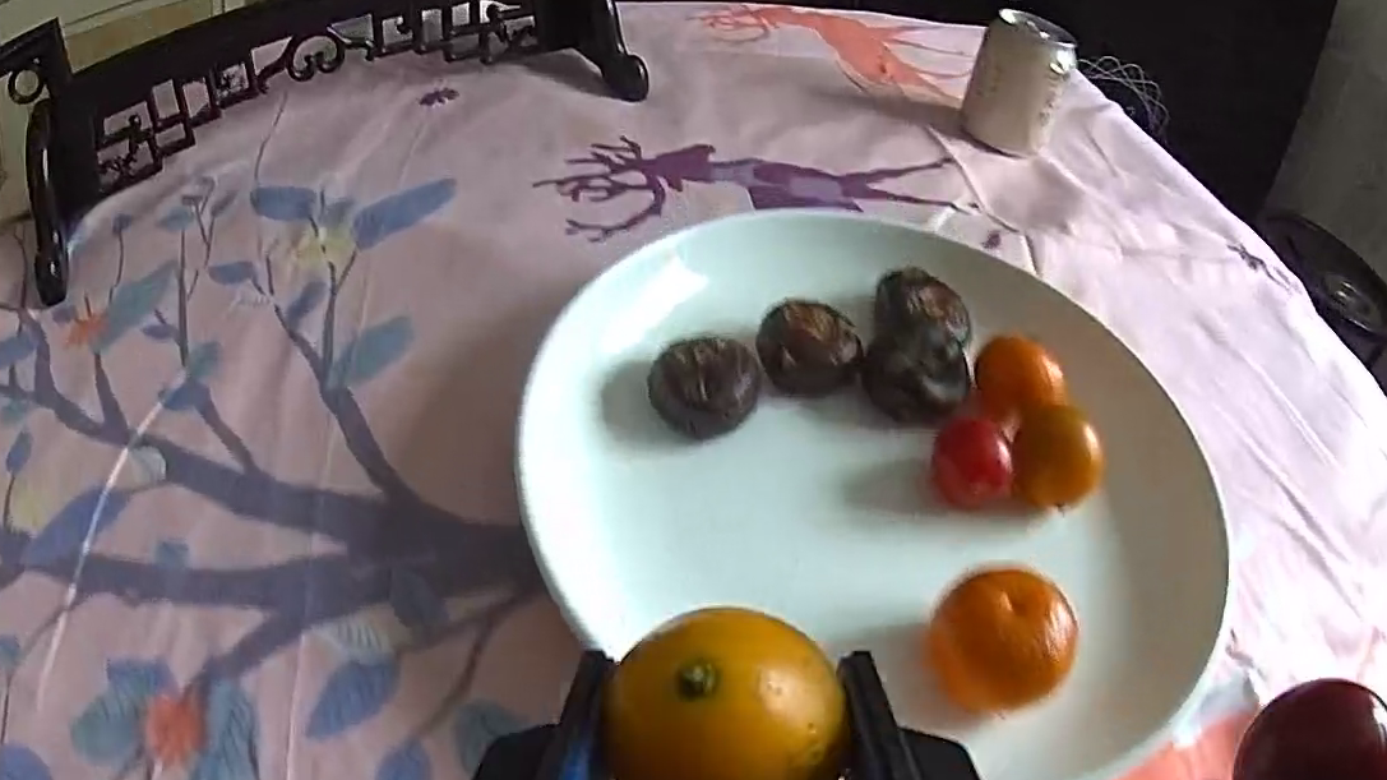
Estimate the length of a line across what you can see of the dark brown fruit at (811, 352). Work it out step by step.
True size: about 3.9 cm
Opposite edges: (786, 300), (831, 391)
Size in pixels = sqrt((831 - 786)^2 + (391 - 300)^2) = 102 px
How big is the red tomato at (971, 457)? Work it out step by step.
True size: about 3.1 cm
Opposite edges: (971, 416), (971, 507)
Size in pixels = 507 - 416 = 91 px
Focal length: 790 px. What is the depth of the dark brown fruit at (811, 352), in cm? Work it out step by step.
Depth = focal length * true size / size in pixels = 790 * 3.9 / 102 = 30.2 cm
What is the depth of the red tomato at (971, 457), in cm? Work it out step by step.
Depth = focal length * true size / size in pixels = 790 * 3.1 / 91 = 26.9 cm
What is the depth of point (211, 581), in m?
0.223
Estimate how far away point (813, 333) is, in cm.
28.7
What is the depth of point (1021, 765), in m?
0.202
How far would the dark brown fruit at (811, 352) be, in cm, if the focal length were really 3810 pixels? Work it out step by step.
Depth = focal length * true size / size in pixels = 3810 * 3.9 / 102 = 145.7 cm
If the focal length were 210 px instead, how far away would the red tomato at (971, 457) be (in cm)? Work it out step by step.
Depth = focal length * true size / size in pixels = 210 * 3.1 / 91 = 7.2 cm
